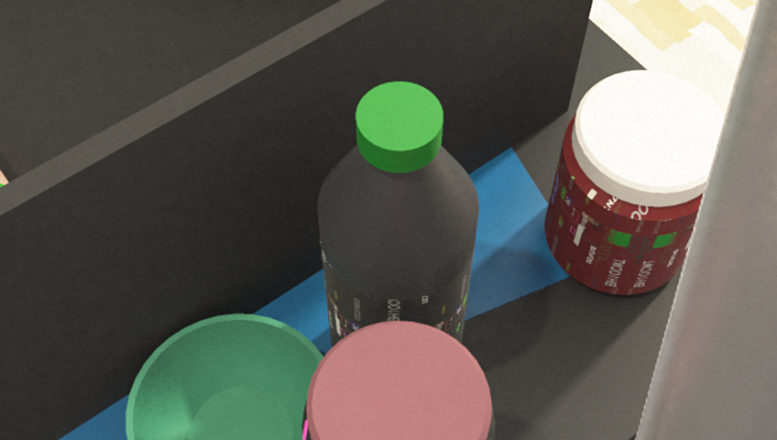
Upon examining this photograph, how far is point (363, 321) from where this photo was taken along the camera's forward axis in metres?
0.429

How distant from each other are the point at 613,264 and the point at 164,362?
217 millimetres

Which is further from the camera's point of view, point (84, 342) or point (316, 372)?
point (84, 342)

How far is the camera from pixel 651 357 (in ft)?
1.688

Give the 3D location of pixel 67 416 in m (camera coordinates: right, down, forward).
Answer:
(-0.148, 0.091, 0.482)

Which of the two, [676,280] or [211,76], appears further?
[676,280]

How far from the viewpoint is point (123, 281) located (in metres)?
0.433

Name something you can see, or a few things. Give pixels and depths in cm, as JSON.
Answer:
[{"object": "jar", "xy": [631, 181], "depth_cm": 45.4}]

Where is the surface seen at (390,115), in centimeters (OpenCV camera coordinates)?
(0.1, -3.6, 35.9)

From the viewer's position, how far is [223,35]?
623 millimetres

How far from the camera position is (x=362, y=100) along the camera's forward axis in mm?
362

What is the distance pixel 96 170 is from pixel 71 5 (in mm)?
300

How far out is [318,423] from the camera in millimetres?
347

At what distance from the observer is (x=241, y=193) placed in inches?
17.43

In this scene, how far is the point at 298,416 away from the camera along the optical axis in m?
0.490

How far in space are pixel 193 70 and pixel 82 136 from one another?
7.5 centimetres

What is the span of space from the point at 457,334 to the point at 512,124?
0.478 feet

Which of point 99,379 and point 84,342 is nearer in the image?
point 84,342
